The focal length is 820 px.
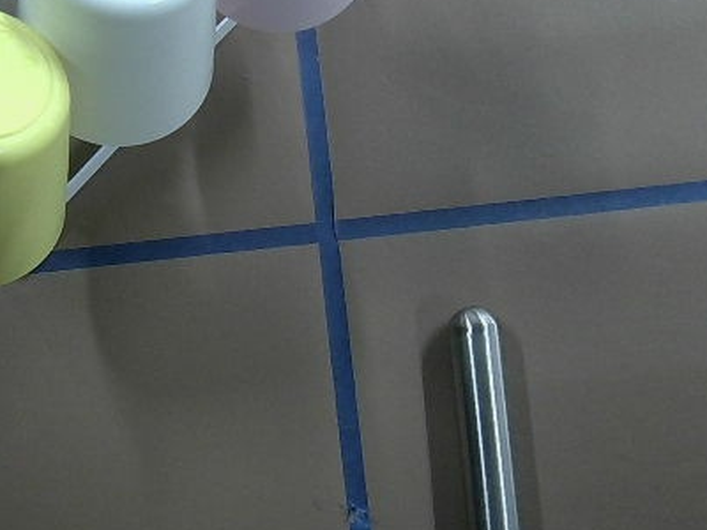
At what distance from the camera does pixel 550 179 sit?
39.9 centimetres

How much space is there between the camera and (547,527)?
15.30 inches

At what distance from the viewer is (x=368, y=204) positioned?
1.287ft

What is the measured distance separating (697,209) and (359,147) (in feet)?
0.530

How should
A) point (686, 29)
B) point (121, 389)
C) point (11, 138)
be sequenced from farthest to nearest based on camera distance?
point (686, 29), point (121, 389), point (11, 138)

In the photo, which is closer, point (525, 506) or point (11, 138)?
point (11, 138)

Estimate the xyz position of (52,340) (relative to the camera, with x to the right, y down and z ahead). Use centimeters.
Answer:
(-14.2, 3.5, 37.7)

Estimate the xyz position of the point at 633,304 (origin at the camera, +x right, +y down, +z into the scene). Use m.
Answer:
(0.131, 0.019, 0.398)

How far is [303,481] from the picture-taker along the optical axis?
38.2 cm

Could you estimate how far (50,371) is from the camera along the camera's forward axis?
1.235 ft

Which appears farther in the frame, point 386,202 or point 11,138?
point 386,202

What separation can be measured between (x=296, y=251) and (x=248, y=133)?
0.201 ft

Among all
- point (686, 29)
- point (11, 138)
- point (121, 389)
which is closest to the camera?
point (11, 138)

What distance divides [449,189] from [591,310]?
87mm

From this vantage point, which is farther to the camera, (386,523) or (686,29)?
(686,29)

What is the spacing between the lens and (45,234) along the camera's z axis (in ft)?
0.939

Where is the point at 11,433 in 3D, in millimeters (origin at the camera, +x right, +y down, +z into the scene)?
(-160, 79, 373)

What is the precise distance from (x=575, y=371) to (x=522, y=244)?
0.211 ft

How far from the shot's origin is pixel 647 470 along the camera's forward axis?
394 mm

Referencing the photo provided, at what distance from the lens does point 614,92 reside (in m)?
0.404

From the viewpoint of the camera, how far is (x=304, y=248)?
0.389 m

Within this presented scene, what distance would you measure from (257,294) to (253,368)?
3.5 centimetres

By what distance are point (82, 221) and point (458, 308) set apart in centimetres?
18.3
